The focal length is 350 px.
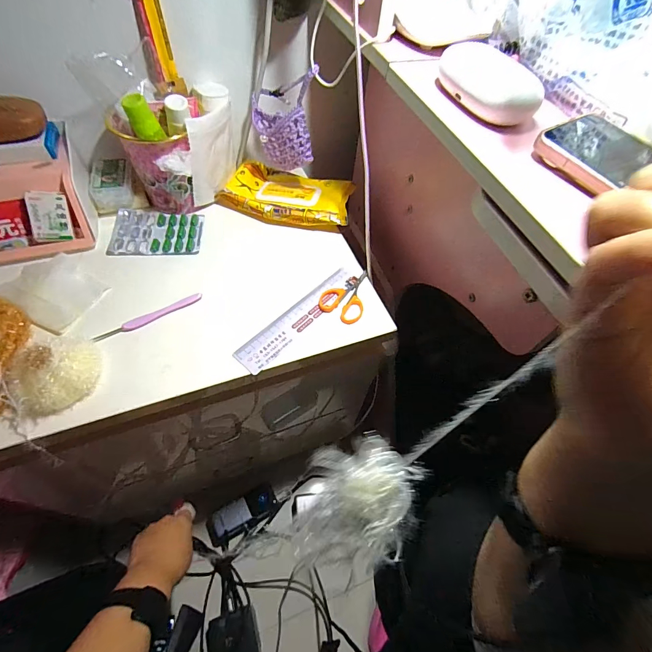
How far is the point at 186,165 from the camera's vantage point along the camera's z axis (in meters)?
0.465

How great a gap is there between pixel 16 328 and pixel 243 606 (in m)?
0.599

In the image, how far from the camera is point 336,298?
0.461m

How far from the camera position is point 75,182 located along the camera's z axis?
1.471ft

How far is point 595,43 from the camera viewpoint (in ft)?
0.904

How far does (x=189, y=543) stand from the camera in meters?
0.479

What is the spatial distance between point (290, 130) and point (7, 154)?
35.0 centimetres

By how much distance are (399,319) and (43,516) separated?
2.366ft

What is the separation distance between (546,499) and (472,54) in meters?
0.334

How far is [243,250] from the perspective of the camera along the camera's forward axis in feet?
1.981

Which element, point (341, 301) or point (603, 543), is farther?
point (341, 301)

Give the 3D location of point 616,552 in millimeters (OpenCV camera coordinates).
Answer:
(153, 120, 185)

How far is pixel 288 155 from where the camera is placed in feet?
1.659

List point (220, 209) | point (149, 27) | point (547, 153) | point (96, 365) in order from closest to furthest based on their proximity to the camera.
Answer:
point (547, 153) < point (96, 365) < point (149, 27) < point (220, 209)

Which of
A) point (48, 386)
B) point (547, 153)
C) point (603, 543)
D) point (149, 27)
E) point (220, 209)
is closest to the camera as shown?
point (603, 543)

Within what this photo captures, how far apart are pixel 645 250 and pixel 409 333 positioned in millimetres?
659

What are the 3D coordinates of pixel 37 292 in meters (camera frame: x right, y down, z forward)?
(-0.337, -0.039, 0.412)

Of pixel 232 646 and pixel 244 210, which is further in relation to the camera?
pixel 232 646

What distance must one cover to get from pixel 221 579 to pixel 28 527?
342 millimetres

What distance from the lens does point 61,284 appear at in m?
0.433

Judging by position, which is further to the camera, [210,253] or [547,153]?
[210,253]

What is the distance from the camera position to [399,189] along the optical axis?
493 millimetres

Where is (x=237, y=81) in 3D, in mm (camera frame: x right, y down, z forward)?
(-130, -359, 517)
